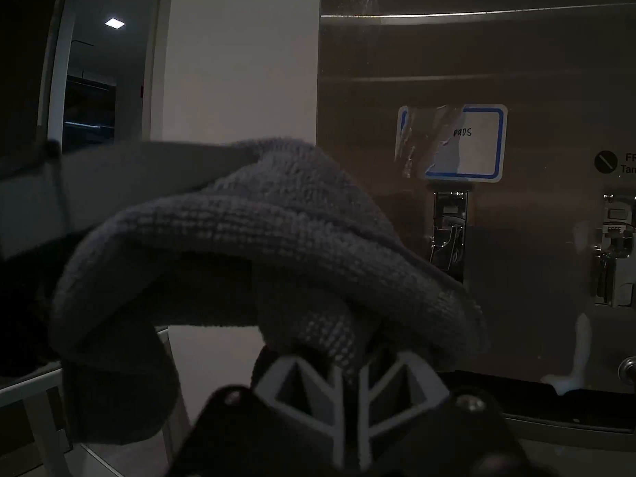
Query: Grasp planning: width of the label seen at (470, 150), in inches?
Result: I'd say 1.8 in.
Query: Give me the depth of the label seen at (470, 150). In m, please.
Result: That's 0.252 m.
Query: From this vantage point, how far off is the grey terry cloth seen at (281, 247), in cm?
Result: That's 9.0 cm.
